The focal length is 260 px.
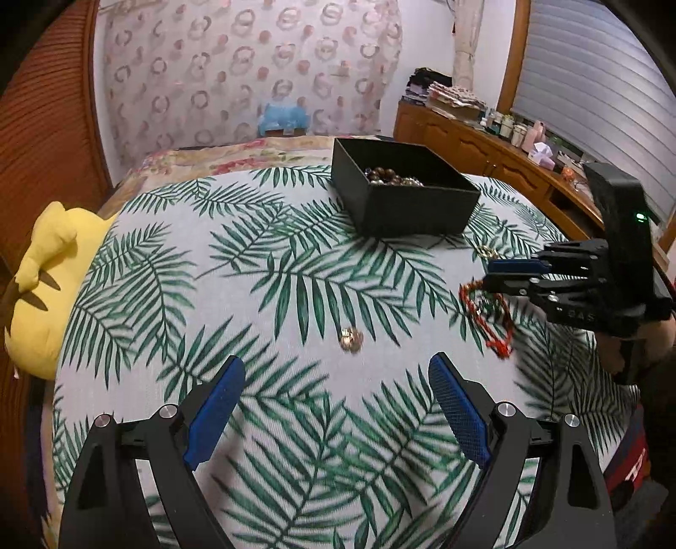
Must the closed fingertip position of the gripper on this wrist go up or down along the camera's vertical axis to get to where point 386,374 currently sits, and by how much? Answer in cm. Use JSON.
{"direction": "down", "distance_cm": 1.9}

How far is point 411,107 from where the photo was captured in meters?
1.700

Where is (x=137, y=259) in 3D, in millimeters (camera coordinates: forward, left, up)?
(193, 190, 26)

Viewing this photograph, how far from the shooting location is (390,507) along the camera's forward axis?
0.329 feet

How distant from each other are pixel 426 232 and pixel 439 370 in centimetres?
18.3

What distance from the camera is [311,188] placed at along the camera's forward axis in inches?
11.55

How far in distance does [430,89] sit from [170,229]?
6.559 feet

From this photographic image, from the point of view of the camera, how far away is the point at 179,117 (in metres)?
1.358

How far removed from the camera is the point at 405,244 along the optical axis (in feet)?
0.791

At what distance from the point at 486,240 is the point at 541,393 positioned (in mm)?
185

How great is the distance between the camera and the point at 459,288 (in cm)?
21.1

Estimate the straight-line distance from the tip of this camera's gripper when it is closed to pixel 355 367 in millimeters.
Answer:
32

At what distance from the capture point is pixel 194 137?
5.018 ft

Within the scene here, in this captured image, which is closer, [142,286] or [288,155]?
[142,286]

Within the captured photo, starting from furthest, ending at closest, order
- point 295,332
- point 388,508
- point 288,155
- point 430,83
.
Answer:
point 430,83
point 288,155
point 295,332
point 388,508

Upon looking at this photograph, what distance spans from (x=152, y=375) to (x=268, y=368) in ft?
0.266

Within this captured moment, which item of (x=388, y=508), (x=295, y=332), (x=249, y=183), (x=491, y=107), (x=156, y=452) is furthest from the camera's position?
(x=491, y=107)

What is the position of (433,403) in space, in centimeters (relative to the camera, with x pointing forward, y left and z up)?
(14.4, -6.0, -7.2)

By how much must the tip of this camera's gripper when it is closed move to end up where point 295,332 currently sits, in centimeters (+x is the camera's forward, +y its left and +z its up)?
(3.8, 2.8, 0.6)

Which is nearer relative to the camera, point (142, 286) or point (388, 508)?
point (388, 508)

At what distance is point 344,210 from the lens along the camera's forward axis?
267mm

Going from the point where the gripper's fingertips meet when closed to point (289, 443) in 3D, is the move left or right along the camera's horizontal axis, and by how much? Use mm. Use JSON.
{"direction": "left", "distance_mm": 26}

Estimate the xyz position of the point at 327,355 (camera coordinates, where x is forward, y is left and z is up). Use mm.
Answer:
(160, 6, -42)

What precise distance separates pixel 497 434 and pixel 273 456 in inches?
4.30

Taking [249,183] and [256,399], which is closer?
[256,399]

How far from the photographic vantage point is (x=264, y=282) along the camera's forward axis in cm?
19.2

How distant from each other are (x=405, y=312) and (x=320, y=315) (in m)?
0.063
